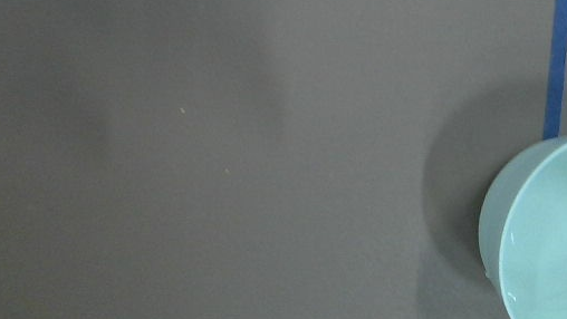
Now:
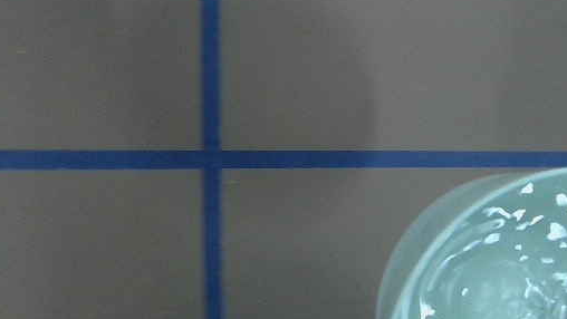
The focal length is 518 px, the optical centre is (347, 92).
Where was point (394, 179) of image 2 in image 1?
out of view
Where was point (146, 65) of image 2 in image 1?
out of view
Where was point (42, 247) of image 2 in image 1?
out of view
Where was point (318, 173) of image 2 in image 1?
out of view
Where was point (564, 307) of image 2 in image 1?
out of view
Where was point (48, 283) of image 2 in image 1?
out of view
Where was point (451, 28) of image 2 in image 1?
out of view
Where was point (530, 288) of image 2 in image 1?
out of view
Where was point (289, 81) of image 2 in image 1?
out of view
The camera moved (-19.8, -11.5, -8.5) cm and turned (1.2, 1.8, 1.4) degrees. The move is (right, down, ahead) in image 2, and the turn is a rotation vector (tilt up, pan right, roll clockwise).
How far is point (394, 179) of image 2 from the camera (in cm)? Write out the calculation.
Match in image 1: out of view, so can't triangulate
Estimated depth ≈ 30.6 cm
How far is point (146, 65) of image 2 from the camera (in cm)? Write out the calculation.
Match in image 1: out of view, so can't triangulate
Estimated depth ≈ 27.1 cm
